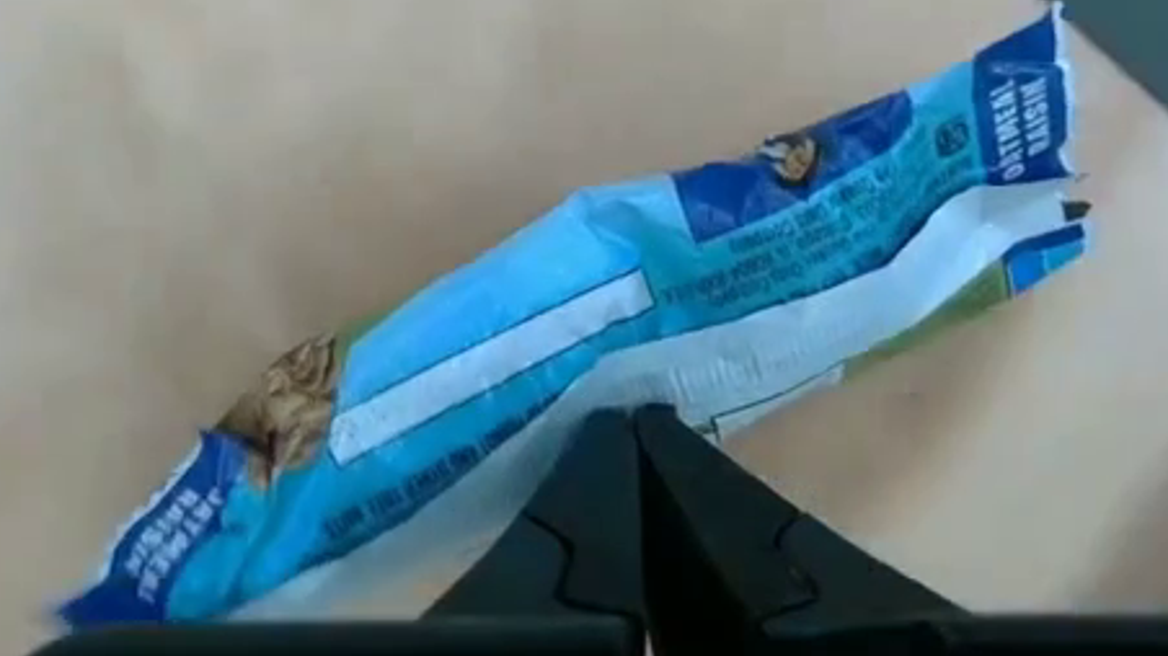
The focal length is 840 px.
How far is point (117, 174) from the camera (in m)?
0.114
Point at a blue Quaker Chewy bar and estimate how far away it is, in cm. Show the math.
Position in the image: (706, 287)
Opposite edges: (115, 539), (1068, 138)
Apparent size = √((1068 − 115)² + (539 − 138)²) = 1034 px
Real size ≈ 13.4 cm
Depth = focal length × real size ÷ apparent size = 840 × 13.4 ÷ 1034 = 10.9 cm
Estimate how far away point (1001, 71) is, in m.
0.110
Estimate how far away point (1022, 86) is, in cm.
11.0
